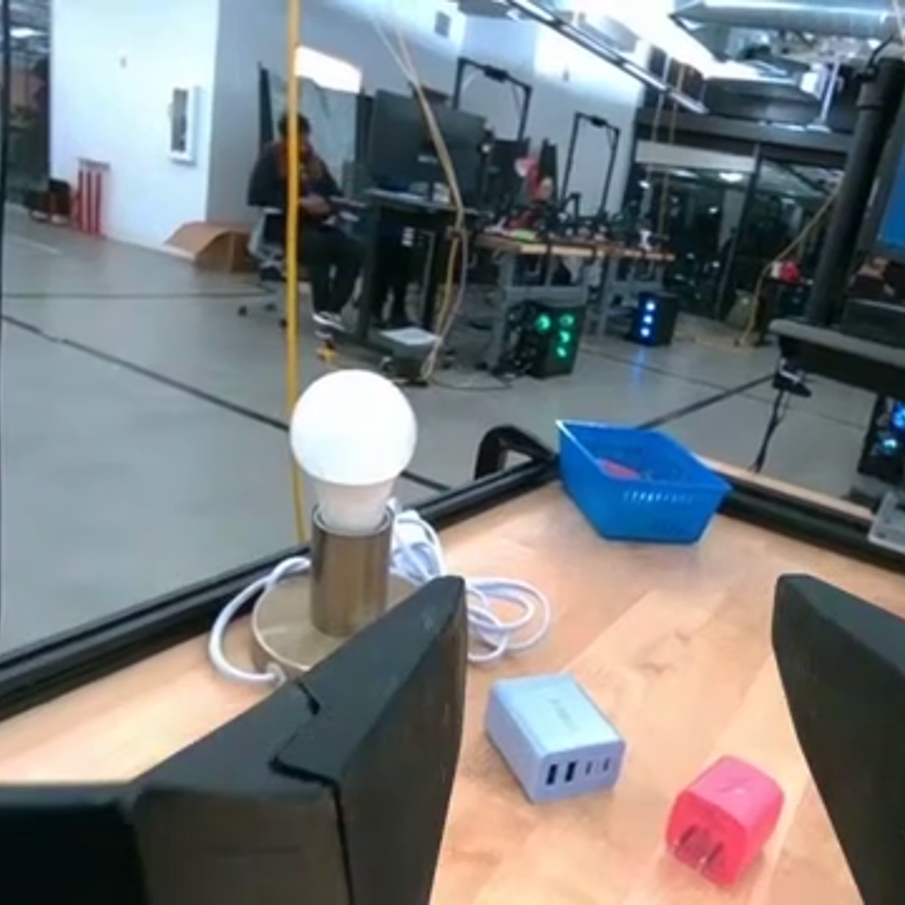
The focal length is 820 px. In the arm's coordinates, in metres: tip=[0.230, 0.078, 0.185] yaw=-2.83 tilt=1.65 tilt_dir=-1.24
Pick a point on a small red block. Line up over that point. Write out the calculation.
Small red block: at (725, 818)
Spot straight below the gripper: below the picture
Offset right in the picture ≈ 0.095 m
Offset up in the picture ≈ 0.176 m
Picture right, in the arm's axes = (cos(yaw), sin(yaw)) = (cos(-2.83), sin(-2.83)) = (-0.952, -0.307)
Picture up, in the arm's axes = (-sin(yaw), cos(yaw)) = (0.307, -0.952)
Move = offset right × picture right + offset up × picture up = 0.095 × (-0.952, -0.307) + 0.176 × (0.307, -0.952) = (-0.036, -0.197) m
Goal = tip + move = (0.230, 0.078) + (-0.036, -0.197) = (0.194, -0.119) m
Distance to move = √((-0.036)² + (-0.197)²) = 0.200 m
Already lined up (within 0.02 m)? 0.200 ≥ 0.02, so no
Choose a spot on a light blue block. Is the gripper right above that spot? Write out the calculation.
Light blue block: at (559, 737)
Spot straight below the gripper: below the picture
Offset right in the picture ≈ 0.029 m
Offset up in the picture ≈ 0.217 m
Picture right, in the arm's axes = (cos(yaw), sin(yaw)) = (cos(-2.83), sin(-2.83)) = (-0.952, -0.307)
Picture up, in the arm's axes = (-sin(yaw), cos(yaw)) = (0.307, -0.952)
Move = offset right × picture right + offset up × picture up = 0.029 × (-0.952, -0.307) + 0.217 × (0.307, -0.952) = (0.039, -0.215) m
Goal = tip + move = (0.230, 0.078) + (0.039, -0.215) = (0.269, -0.137) m
Distance to move = √(0.039² + (-0.215)²) = 0.219 m
Lined up (within 0.02 m)? 0.219 ≥ 0.02, so no
